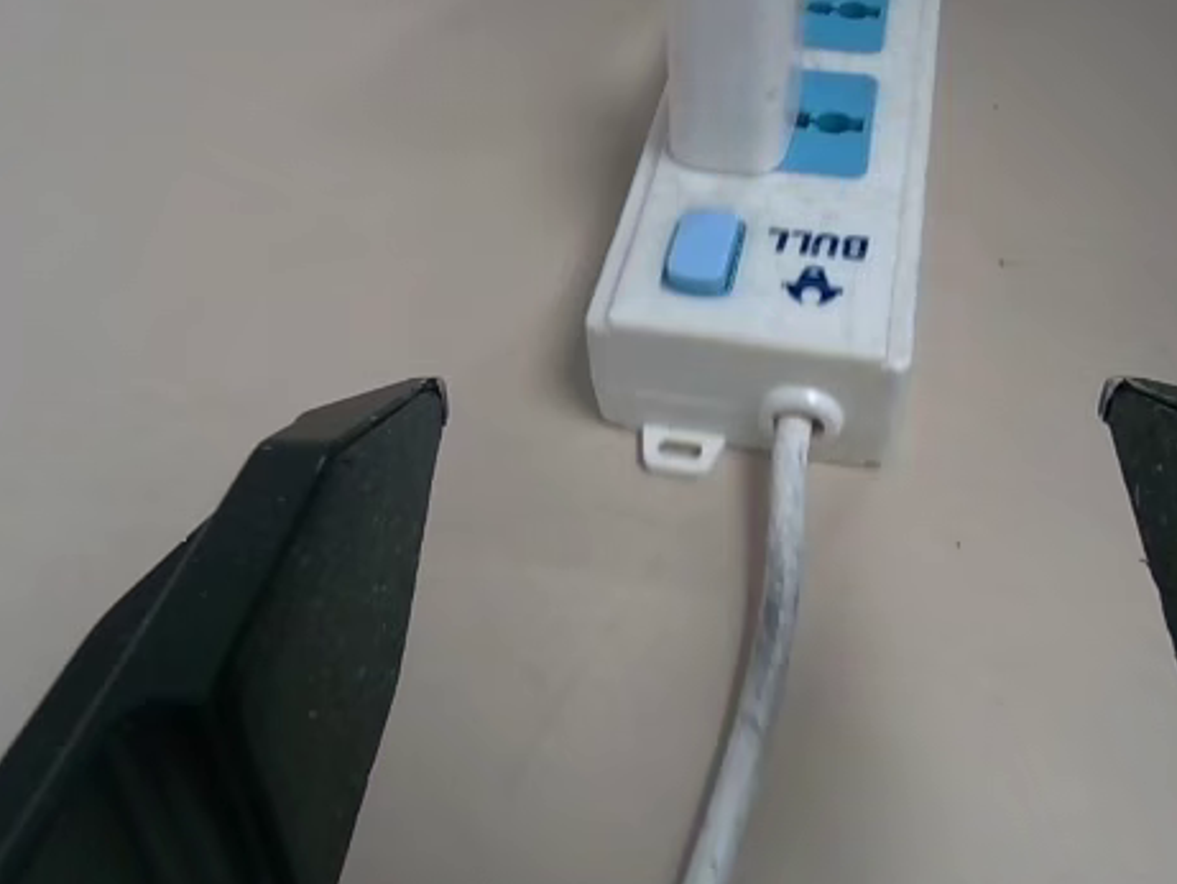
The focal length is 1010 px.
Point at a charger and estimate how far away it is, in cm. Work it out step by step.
Location: (741, 21)
Edges: (667, 6), (799, 21)
Size in pixels = sqrt((799 - 667)^2 + (21 - 6)^2) = 133 px
Physical size: about 2.2 cm
Depth = focal length * physical size / size in pixels = 1010 * 2.2 / 133 = 16.7 cm
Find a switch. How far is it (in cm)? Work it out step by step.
Location: (703, 251)
Edges: (666, 245), (739, 260)
Size in pixels = sqrt((739 - 666)^2 + (260 - 245)^2) = 75 px
Physical size: about 1.3 cm
Depth = focal length * physical size / size in pixels = 1010 * 1.3 / 75 = 17.5 cm
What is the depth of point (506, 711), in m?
0.160
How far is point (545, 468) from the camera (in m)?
0.187
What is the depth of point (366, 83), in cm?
25.6
